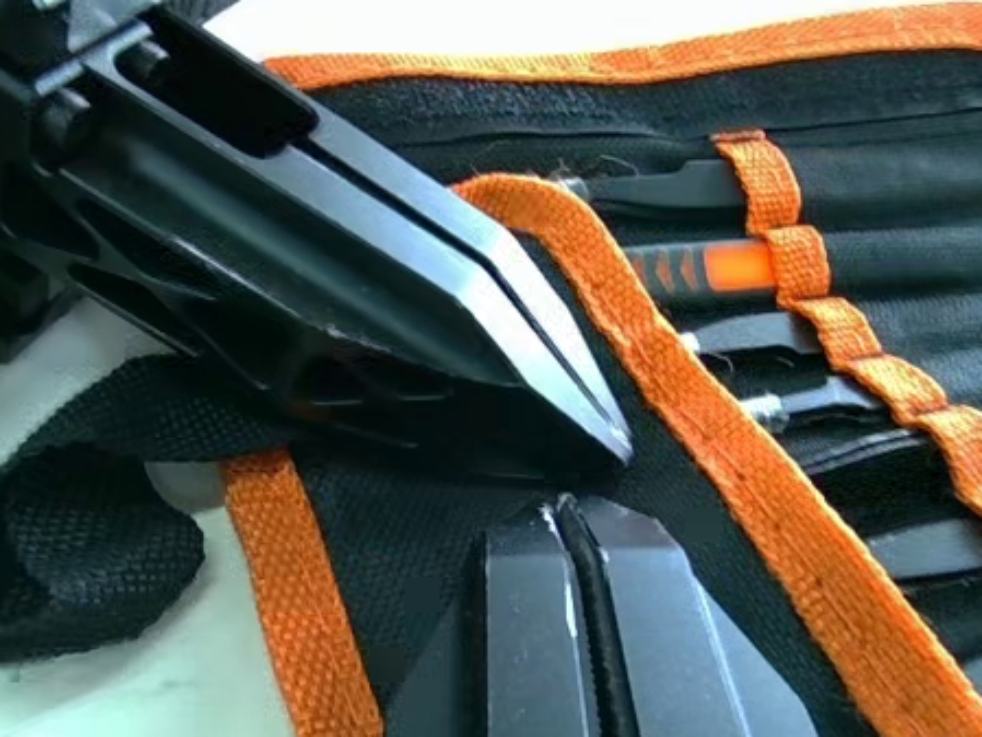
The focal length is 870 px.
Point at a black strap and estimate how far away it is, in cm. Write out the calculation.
Pixel: (68, 558)
Opposite edges: (7, 461), (183, 588)
Size in pixels = √((183 − 7)² + (588 − 461)²) = 217 px
True size ≈ 2.5 cm
Depth = focal length × true size / size in pixels = 870 × 2.5 / 217 = 10.0 cm
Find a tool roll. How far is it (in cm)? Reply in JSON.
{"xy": [803, 230], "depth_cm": 13.8}
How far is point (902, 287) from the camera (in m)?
0.139
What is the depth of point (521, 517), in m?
0.095
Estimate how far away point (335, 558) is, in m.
0.104
